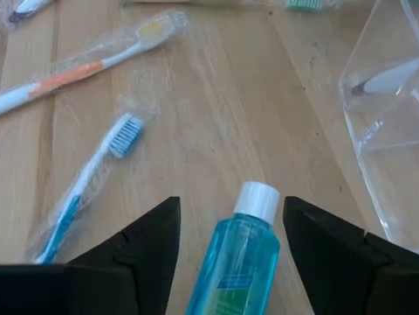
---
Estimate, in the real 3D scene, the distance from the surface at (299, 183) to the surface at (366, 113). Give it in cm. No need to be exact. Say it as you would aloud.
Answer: seven centimetres
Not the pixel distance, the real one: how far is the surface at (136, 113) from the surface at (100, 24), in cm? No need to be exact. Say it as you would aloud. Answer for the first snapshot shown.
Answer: eleven centimetres
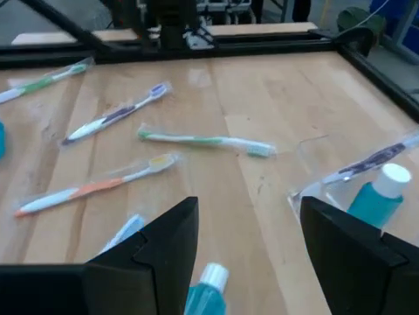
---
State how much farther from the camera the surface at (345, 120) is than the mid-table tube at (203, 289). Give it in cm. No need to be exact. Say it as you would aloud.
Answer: twenty centimetres
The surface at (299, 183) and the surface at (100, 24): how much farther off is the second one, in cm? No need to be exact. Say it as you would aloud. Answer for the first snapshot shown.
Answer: eight centimetres
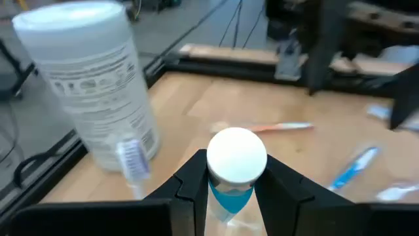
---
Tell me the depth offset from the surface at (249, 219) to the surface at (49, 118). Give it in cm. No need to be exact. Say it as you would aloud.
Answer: one hundred fifty-six centimetres
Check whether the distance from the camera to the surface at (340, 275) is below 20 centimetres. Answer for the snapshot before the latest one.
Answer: yes
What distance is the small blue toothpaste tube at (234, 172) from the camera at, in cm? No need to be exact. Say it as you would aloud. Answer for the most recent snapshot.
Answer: seven centimetres
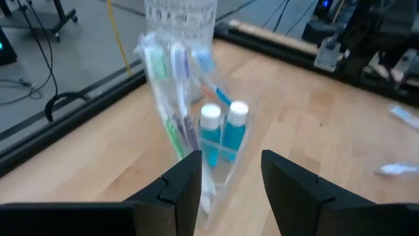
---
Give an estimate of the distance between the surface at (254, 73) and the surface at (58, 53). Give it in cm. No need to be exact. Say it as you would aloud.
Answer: two hundred twenty-five centimetres
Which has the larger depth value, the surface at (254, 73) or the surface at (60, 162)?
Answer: the surface at (254, 73)
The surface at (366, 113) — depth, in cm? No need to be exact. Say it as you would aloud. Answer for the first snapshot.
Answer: nineteen centimetres
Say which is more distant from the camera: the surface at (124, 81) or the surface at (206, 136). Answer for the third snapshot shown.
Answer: the surface at (206, 136)
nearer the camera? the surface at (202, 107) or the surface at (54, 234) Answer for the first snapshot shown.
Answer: the surface at (54, 234)
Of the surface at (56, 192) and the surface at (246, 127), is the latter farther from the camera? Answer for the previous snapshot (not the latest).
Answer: yes
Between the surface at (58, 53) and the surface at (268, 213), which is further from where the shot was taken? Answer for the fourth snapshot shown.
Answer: the surface at (58, 53)
